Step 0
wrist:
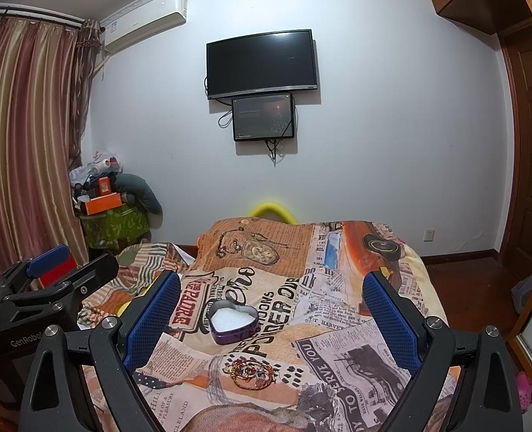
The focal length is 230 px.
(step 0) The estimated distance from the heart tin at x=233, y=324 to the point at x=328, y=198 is 50.0in.
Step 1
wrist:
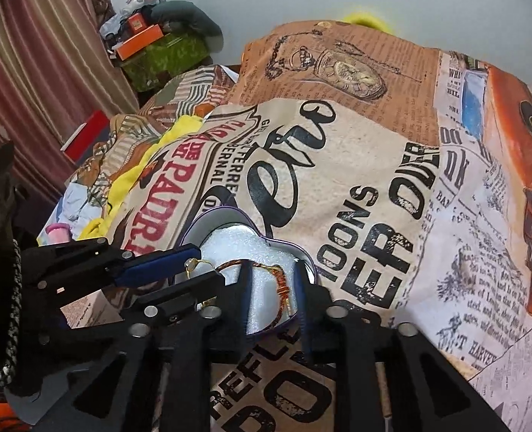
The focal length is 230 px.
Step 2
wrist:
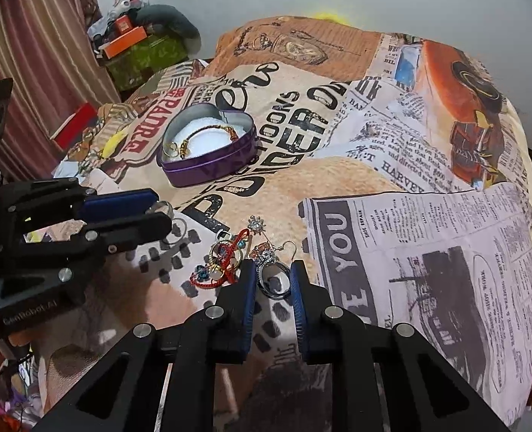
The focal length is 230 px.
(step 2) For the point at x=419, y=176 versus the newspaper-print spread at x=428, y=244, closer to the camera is the newspaper-print spread at x=428, y=244.
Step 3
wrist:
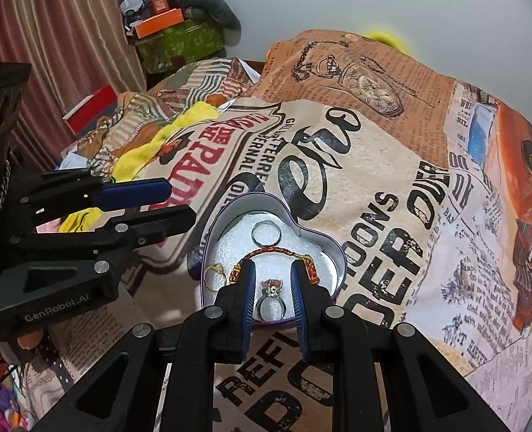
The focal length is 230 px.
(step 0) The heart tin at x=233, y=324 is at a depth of 16.5in.
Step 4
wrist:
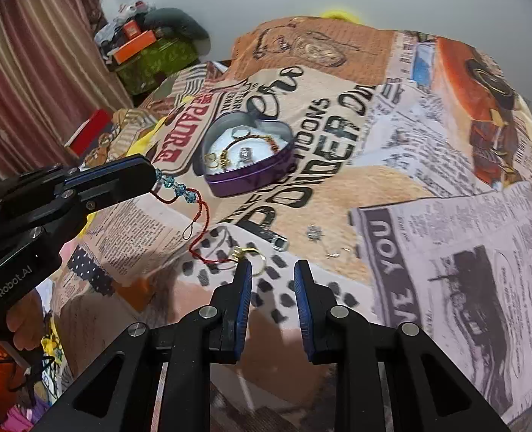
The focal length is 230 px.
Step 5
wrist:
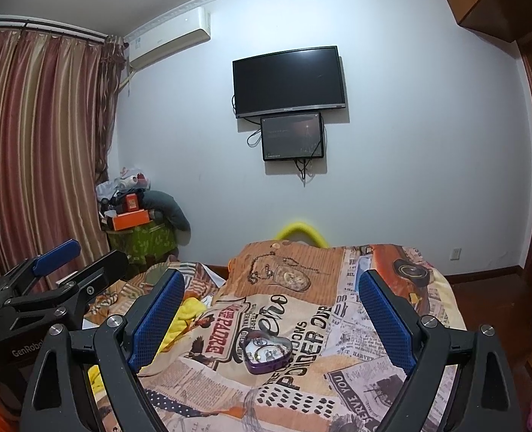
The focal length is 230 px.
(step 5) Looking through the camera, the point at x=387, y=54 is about 44.8in away.
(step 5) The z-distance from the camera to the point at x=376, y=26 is 43.0in.
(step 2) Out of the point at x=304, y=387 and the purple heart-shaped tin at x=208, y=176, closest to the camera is the point at x=304, y=387.
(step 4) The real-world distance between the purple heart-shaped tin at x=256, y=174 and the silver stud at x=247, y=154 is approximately 1.0in.
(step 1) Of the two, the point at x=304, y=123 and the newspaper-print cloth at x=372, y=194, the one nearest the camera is the newspaper-print cloth at x=372, y=194.
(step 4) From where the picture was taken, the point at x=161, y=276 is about 6.1in away.
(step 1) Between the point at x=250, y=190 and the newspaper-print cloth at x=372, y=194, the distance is 4.1in.
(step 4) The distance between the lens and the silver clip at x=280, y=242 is 6.4in.
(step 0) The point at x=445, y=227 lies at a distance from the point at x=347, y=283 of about 56.4in.
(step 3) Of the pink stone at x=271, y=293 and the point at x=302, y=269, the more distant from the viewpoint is the pink stone at x=271, y=293.
